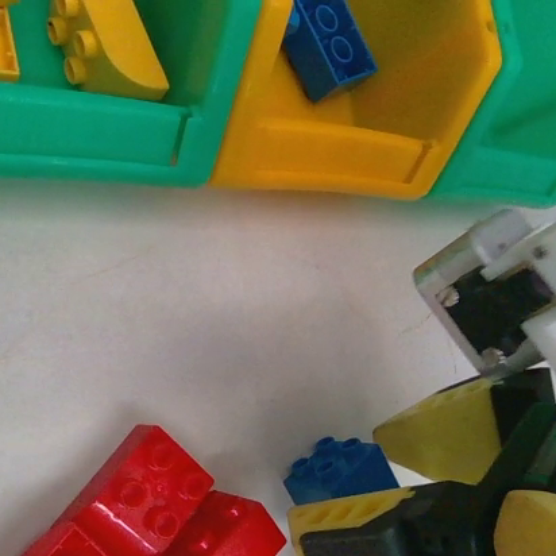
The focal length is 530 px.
For someone standing in front of the camera and facing it, is the orange bin near (381, 138) to their left or right?
left
With x set to the large red lego near (231, 539)'s center column, would img[:, :x] contain the blue lego near (343, 468)'s center?
no
With x counting up from the image's left edge, would assigning the large red lego near (231, 539)'s x to the blue lego near (343, 468) by mistake give an x that is too small or too large?
too small
For someone facing the lens head-on, which arm, right or left, would have to reach across their body to touch the orange bin near (381, 138)?
right
